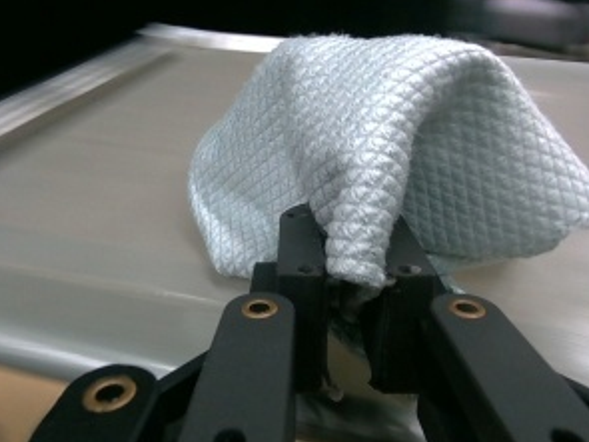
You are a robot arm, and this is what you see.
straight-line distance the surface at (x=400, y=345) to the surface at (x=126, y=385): 4.7 cm.
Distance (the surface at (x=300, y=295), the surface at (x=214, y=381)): 2.6 cm.
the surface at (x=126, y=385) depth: 5.8 cm.
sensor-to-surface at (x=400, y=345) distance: 8.0 cm.
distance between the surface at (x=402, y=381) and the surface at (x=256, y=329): 3.4 cm.
